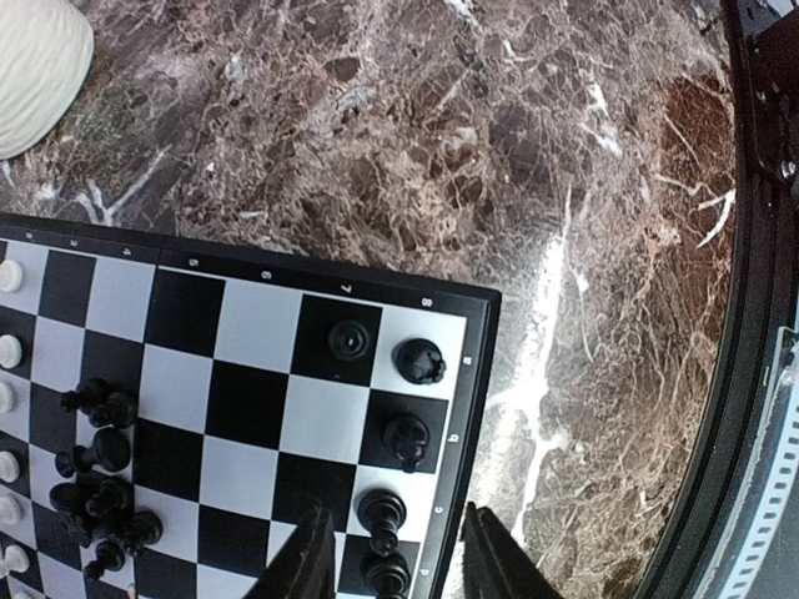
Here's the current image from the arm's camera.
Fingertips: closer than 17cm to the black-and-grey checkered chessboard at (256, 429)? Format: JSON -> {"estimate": true}
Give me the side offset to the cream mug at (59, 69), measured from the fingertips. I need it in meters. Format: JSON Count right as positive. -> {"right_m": -0.172}
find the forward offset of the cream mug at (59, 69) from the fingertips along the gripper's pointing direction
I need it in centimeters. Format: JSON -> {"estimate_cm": 12.3}
